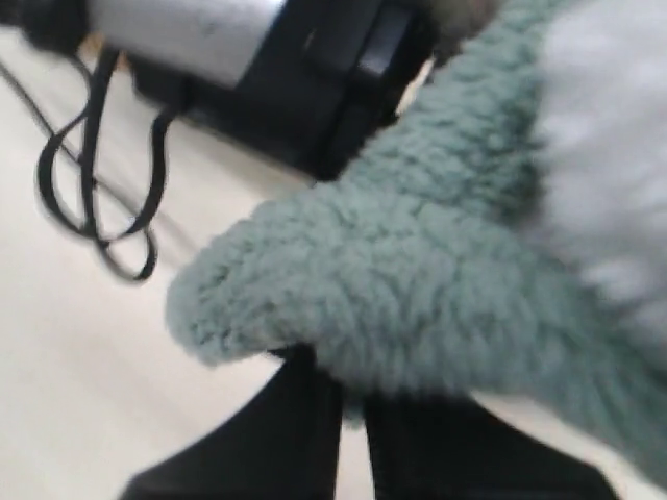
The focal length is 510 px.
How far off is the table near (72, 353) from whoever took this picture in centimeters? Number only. 24.0
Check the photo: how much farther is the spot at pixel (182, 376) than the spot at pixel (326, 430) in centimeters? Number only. 15.6
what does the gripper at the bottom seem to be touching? a fuzzy grayish-green fabric item
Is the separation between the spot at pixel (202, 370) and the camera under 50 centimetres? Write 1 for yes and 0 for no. 1
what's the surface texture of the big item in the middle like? fluffy and bumpy, like fleece
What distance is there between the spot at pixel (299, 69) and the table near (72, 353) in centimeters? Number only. 19.8
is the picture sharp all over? no, it's fairly blurry, especially toward the edges and background.
